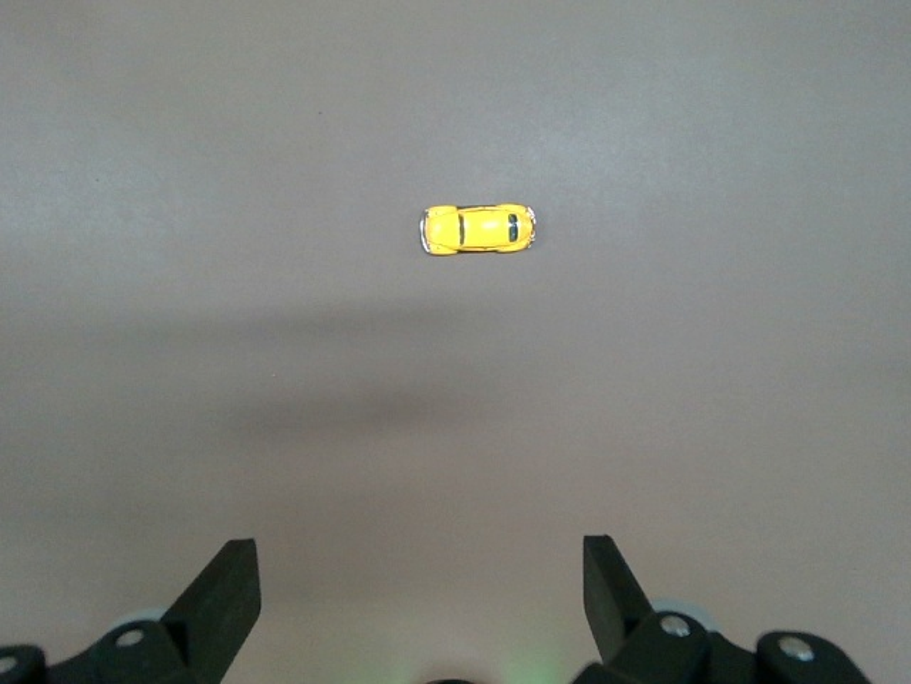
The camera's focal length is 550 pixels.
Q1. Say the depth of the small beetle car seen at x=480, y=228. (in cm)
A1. 51.7 cm

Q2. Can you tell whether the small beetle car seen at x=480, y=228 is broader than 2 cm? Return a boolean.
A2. true

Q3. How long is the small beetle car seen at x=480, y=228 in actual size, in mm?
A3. 110 mm

